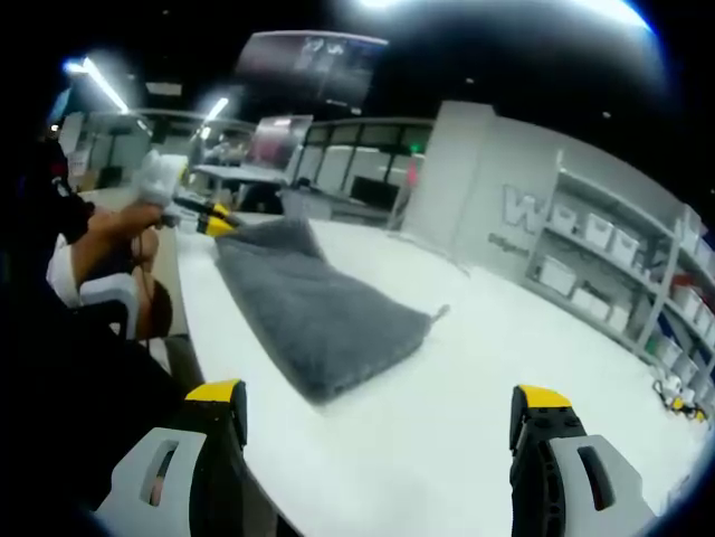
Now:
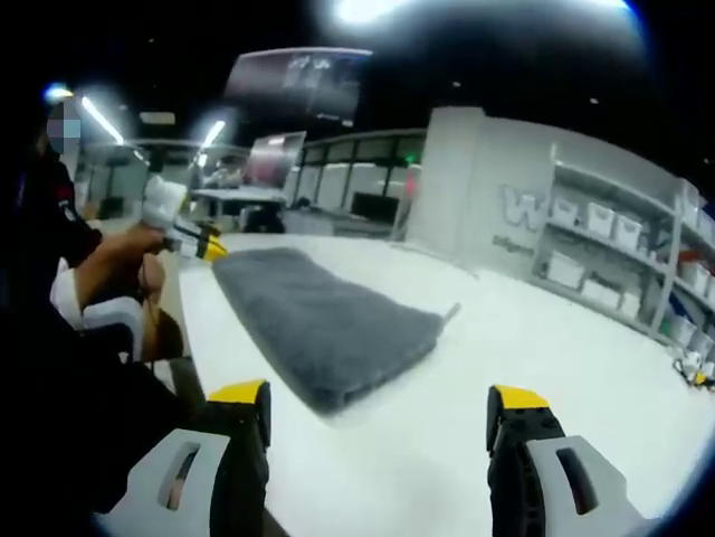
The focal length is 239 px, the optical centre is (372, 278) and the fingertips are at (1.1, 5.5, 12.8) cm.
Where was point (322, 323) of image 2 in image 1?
[317, 315]
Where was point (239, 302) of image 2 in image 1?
[237, 287]
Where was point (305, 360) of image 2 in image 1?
[301, 351]
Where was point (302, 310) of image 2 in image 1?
[298, 300]
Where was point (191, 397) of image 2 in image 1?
[185, 380]
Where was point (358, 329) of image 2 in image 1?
[351, 323]
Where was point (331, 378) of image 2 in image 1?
[323, 371]
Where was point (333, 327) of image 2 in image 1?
[328, 319]
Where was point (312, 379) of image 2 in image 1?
[306, 371]
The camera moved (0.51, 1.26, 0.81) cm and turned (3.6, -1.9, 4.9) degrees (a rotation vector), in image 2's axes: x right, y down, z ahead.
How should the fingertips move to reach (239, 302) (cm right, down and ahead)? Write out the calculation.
In image 1: (237, 287)
Lens distortion: large, but it mostly cancels out here
Without the rotation = (237, 287) rotated by (-3.6, 1.9, -4.9) degrees = (248, 313)
Parallax in y = 313 − 302 = 11 px
Pixels from centre = 313 − 278 = 35 px
Depth = (focal length × move down − pixels from centre × move ahead) ÷ parallax = (239 × 1.26 − 35 × 0.81) ÷ 11 = (301.14 − 28.35) ÷ 11 = 272.79 ÷ 11 = 24.8 cm
Right of the camera ≈ -15.7 cm
Down from the camera ≈ 2.8 cm
From the fingertips = (right, down, depth) − fingertips = (-15.7, 2.8, 24.8) − (1.1, 5.5, 12.8) = (-16.8, -2.7, 12.0) cm
Would the fingertips close on that exact spot? no
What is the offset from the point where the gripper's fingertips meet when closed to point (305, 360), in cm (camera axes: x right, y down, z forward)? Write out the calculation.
In image 1: (301, 351)
Lens distortion: small
Without the rotation = (301, 351) rotated by (-3.6, 1.9, -4.9) degrees = (315, 373)
Parallax in y = 373 − 360 = 13 px
Pixels from centre = 373 − 278 = 95 px
Depth = (focal length × move down − pixels from centre × move ahead) ÷ parallax = (239 × 1.26 − 95 × 0.81) ÷ 13 = (301.14 − 76.95) ÷ 13 = 224.19 ÷ 13 = 17.2 cm
Right of the camera ≈ -5.2 cm
Down from the camera ≈ 6.4 cm
From the fingertips = (right, down, depth) − fingertips = (-5.2, 6.4, 17.2) − (1.1, 5.5, 12.8) = (-6.3, 0.9, 4.4) cm
Would the fingertips close on that exact spot? no
